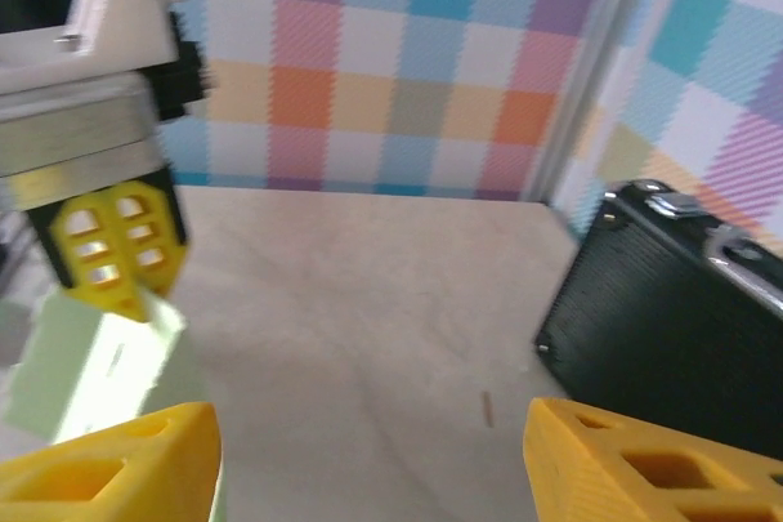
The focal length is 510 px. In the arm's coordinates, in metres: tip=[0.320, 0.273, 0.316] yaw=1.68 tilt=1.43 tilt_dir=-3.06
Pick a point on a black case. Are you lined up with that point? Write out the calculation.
Black case: at (661, 333)
Spot straight below the gripper: below the image
Offset right in the image ≈ 0.251 m
Offset up in the image ≈ 0.217 m
Image right, in the arm's axes = (cos(yaw), sin(yaw)) = (cos(1.68), sin(1.68)) = (-0.109, 0.994)
Image up, in the arm's axes = (-sin(yaw), cos(yaw)) = (-0.994, -0.109)
Move = offset right * image right + offset up * image up = 0.251 * (-0.109, 0.994) + 0.217 * (-0.994, -0.109) = (-0.243, 0.226) m
Goal = tip + move = (0.320, 0.273) + (-0.243, 0.226) = (0.077, 0.499) m
Length of the move = sqrt((-0.243)^2 + 0.226^2) = 0.332 m
Lined up (within 0.02 m)? 0.332 >= 0.02, so no
